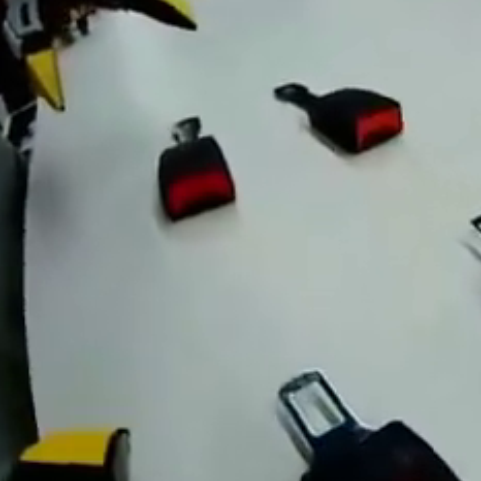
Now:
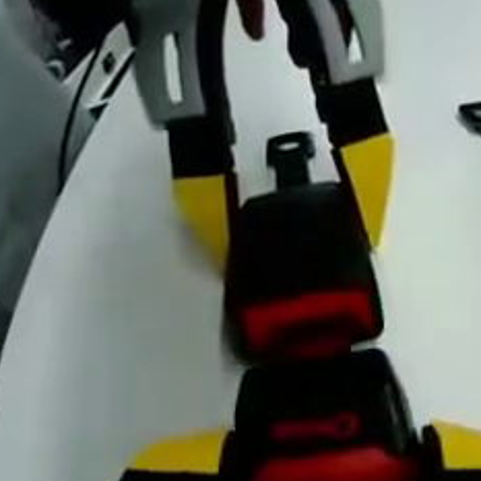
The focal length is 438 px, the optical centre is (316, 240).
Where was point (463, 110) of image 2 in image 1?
[277, 91]
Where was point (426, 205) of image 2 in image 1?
[261, 141]
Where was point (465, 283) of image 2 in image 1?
[287, 166]
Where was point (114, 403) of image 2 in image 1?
[113, 266]
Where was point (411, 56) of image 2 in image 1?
[241, 69]
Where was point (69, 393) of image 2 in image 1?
[81, 275]
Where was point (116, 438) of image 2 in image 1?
[120, 279]
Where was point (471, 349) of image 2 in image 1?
[296, 189]
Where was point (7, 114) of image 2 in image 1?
out of view
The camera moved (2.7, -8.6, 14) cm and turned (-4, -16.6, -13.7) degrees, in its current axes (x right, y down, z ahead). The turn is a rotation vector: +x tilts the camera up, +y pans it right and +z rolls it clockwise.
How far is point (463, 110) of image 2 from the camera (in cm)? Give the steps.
In image 1: (277, 91)
Lens distortion: too large to triangulate
Depth: about 25.2 cm
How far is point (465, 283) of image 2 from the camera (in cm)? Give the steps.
In image 1: (287, 166)
Lens distortion: too large to triangulate
Depth: about 16.4 cm
